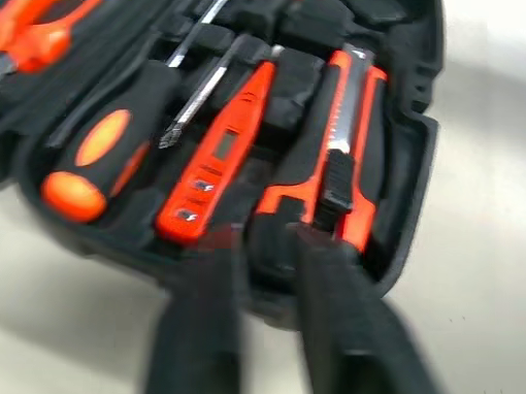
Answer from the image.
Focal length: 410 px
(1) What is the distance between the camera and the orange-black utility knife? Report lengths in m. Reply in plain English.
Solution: The orange-black utility knife sits about 0.151 m away.
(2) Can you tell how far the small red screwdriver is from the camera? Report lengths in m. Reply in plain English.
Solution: That's 0.151 m.
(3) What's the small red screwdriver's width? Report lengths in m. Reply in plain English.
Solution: 0.018 m or so.
